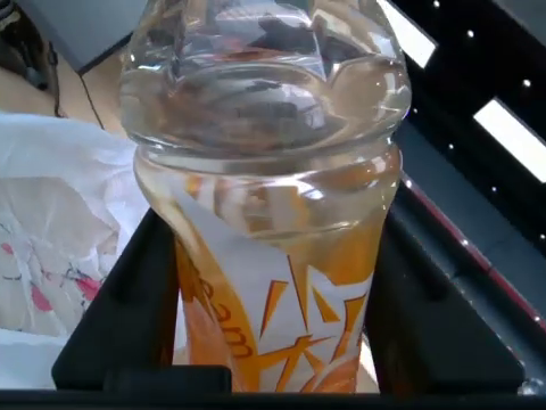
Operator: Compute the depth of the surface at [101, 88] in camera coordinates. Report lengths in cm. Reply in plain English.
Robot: Its depth is about 65 cm.
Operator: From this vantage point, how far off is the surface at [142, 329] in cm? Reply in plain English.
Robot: Roughly 7 cm.
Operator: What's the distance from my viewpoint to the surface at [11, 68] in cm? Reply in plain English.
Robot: Depth: 58 cm.
